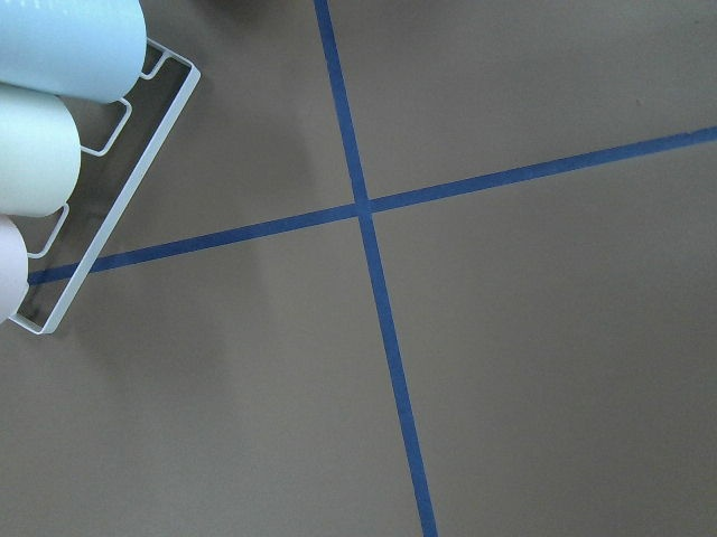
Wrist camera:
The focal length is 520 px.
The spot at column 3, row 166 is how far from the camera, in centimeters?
~27.5 cm
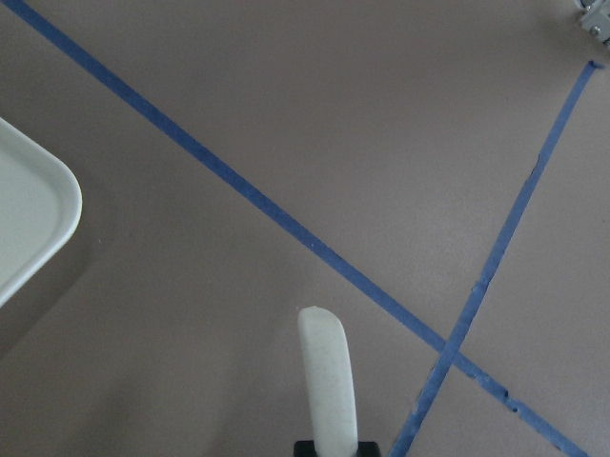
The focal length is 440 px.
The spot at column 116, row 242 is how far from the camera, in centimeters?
~24.7 cm
